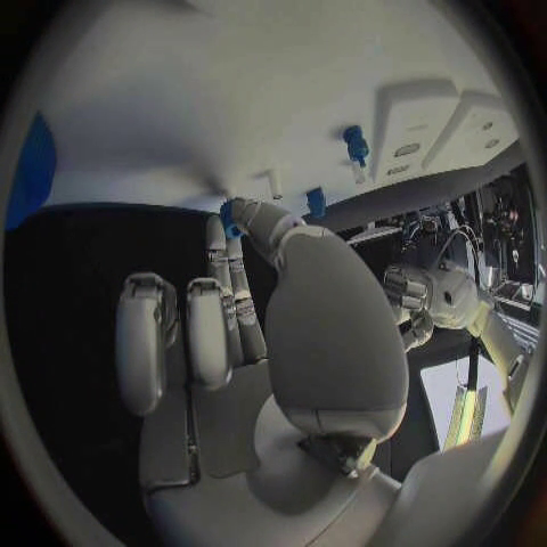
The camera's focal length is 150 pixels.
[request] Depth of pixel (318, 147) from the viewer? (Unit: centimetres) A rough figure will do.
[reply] It's 9 centimetres away.
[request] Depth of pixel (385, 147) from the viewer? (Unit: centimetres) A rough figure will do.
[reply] It's 8 centimetres away.
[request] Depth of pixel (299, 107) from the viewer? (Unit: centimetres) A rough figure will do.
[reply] It's 6 centimetres away.
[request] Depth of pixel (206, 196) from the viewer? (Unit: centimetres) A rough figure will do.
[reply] It's 13 centimetres away.
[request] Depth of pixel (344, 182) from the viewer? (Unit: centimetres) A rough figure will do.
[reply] It's 16 centimetres away.
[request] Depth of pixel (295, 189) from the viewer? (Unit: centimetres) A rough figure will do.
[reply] It's 16 centimetres away.
